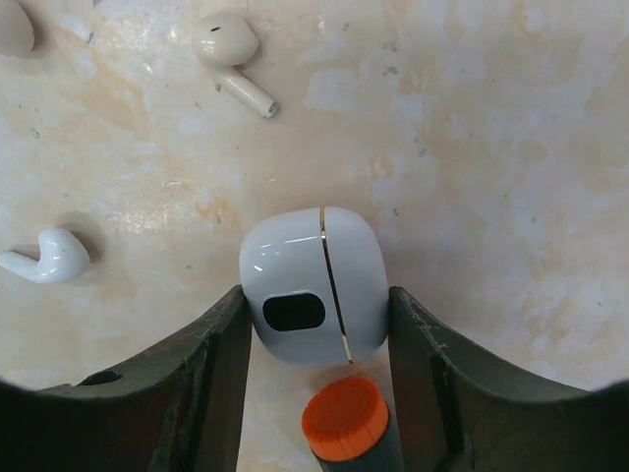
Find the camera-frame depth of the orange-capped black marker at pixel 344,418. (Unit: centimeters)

About 15.2 centimeters.

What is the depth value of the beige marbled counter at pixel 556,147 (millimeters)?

About 141 millimeters.

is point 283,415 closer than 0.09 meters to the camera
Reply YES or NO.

NO.

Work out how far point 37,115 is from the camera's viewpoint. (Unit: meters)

About 0.137 meters.

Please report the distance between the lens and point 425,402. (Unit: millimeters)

About 87 millimeters.

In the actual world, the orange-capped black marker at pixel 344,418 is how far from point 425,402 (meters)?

About 0.074 meters.

